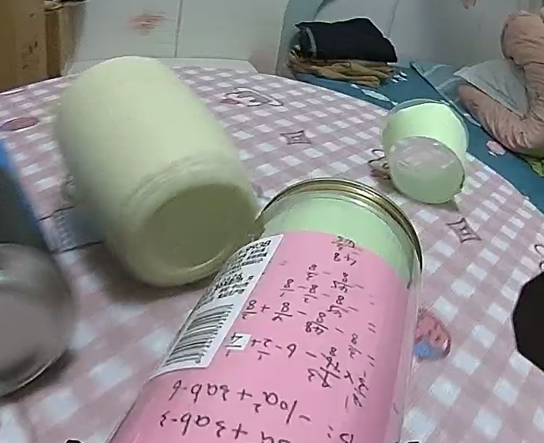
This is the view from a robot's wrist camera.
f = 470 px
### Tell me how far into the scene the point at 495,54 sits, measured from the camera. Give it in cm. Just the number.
186.0

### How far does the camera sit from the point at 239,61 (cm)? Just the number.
168.2

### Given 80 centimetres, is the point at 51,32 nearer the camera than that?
no

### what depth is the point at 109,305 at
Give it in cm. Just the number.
18.9

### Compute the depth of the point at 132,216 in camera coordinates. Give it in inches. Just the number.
6.5

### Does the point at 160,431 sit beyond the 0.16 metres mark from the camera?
no

